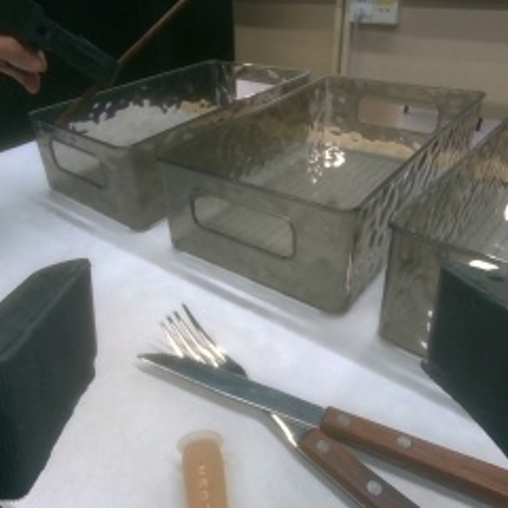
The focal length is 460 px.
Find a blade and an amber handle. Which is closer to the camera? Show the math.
Blade: at (221, 382), depth ≈ 24.3 cm
Amber handle: at (473, 477), depth ≈ 18.8 cm
Comparison: 18.8 < 24.3
Answer: amber handle
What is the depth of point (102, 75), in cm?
41.1
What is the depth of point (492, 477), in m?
0.188
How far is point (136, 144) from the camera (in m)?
0.353
